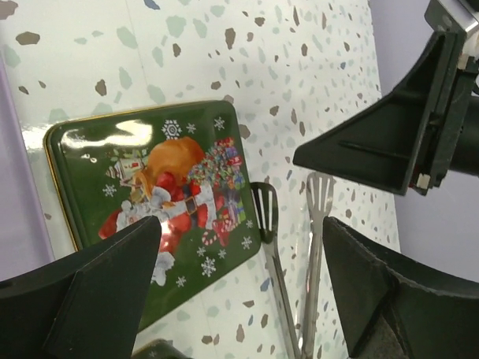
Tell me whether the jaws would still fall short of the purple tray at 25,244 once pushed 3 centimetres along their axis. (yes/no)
No
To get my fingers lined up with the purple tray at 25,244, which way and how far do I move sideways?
Left by 142 millimetres
